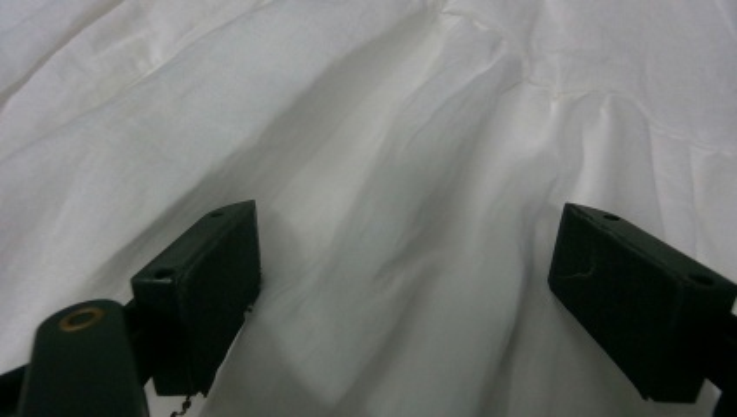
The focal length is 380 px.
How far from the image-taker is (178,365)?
0.070 metres

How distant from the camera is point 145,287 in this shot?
0.065 metres
